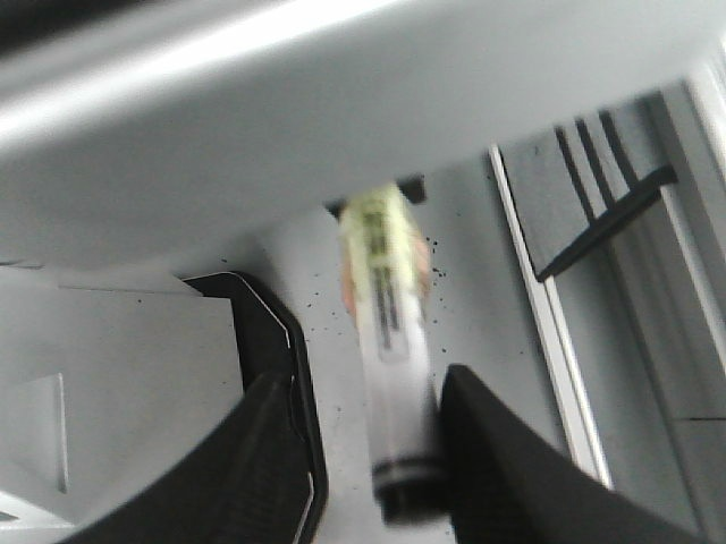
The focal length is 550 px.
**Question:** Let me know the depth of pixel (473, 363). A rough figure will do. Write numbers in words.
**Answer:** One hundred two centimetres

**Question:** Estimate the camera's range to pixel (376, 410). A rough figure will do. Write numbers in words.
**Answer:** Eleven centimetres

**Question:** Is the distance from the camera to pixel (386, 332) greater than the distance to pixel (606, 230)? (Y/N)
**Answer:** N

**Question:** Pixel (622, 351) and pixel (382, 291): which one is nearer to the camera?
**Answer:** Pixel (382, 291)

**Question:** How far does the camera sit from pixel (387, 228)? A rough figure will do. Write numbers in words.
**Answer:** Thirteen centimetres

